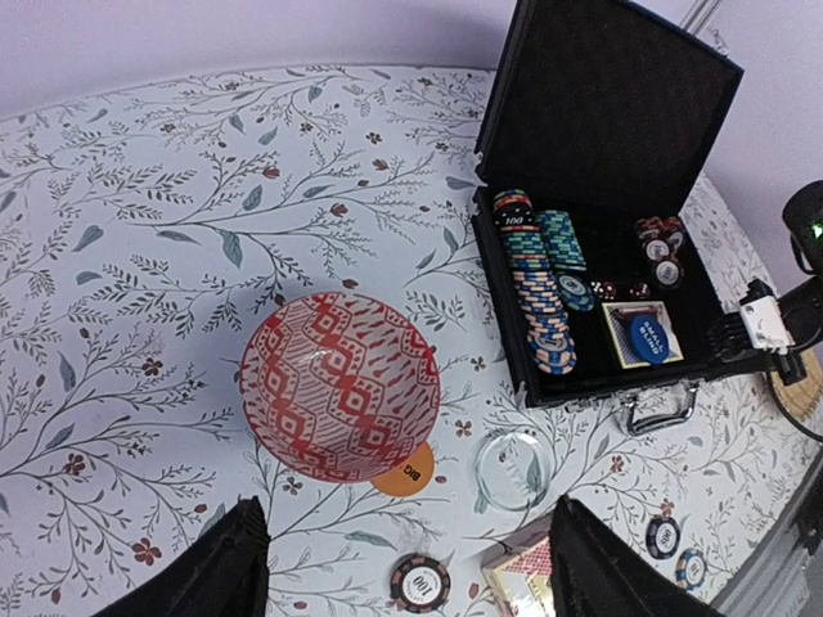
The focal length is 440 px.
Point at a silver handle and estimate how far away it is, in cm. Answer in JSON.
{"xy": [635, 427], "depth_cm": 34.5}
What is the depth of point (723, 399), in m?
0.399
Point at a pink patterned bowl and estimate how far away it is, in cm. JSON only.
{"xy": [341, 379], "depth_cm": 29.4}
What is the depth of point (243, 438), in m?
0.266
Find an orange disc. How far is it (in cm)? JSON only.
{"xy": [406, 478], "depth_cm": 28.0}
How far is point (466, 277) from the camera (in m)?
0.376
